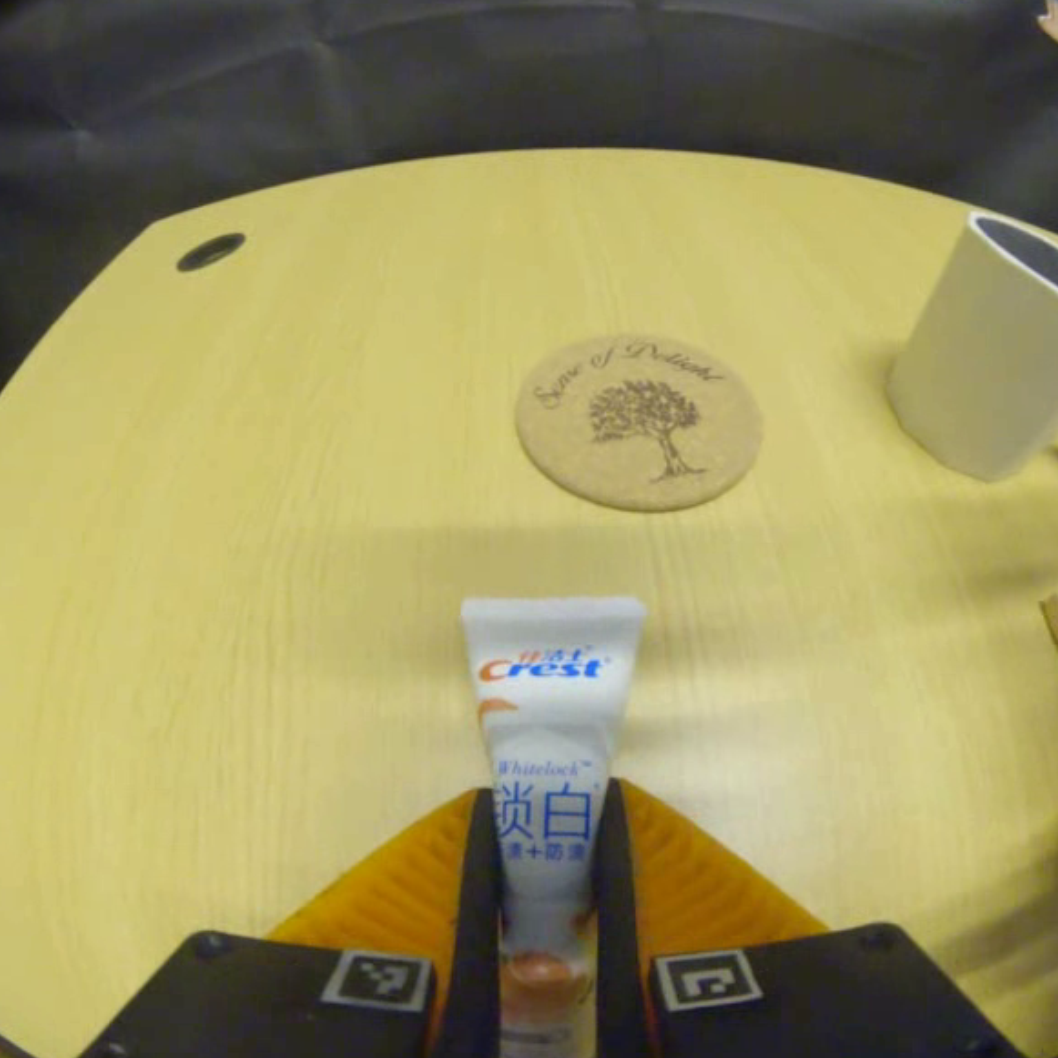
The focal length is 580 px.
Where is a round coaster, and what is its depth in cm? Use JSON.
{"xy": [632, 403], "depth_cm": 21.4}
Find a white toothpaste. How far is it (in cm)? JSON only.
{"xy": [552, 782], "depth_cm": 11.4}
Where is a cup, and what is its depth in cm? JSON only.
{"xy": [980, 399], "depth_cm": 17.6}
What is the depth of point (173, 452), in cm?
21.0
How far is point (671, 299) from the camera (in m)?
0.250
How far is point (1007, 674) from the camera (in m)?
0.157
